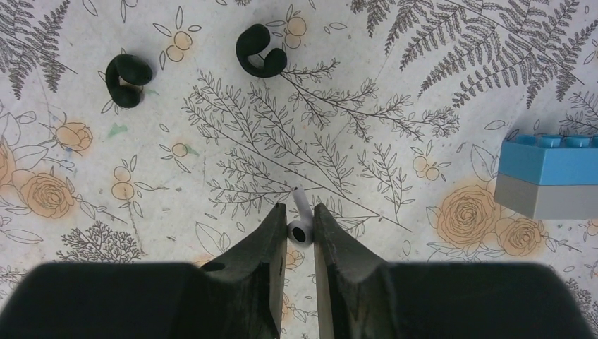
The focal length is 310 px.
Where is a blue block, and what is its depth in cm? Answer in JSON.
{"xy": [542, 160], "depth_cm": 15.4}
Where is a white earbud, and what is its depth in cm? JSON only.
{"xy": [300, 229], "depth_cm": 13.9}
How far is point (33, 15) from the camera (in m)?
0.15
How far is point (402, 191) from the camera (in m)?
0.19
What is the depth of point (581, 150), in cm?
15.3
